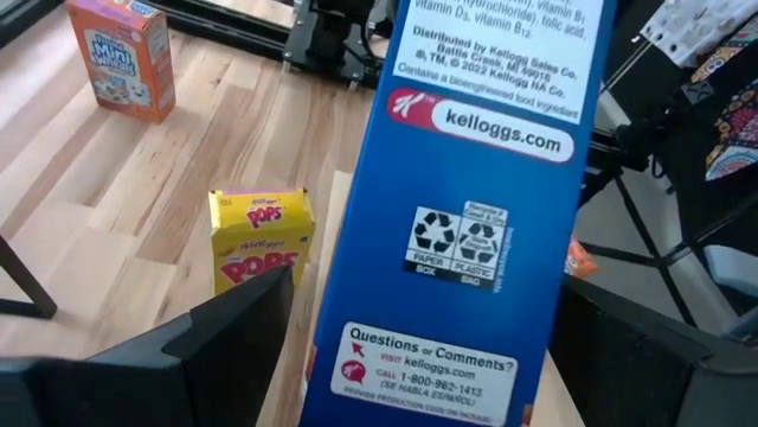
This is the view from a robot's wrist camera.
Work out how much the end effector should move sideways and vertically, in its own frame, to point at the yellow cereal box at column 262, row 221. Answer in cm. Move the gripper 9.5 centimeters to the left and 4.0 centimeters down.
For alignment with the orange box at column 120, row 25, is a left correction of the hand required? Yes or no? Yes.
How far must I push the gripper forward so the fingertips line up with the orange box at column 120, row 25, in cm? Approx. 30.4 centimeters.
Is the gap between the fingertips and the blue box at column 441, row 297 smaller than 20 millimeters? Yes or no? No.
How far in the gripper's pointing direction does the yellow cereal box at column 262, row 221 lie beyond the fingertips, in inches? 6.2 inches forward.
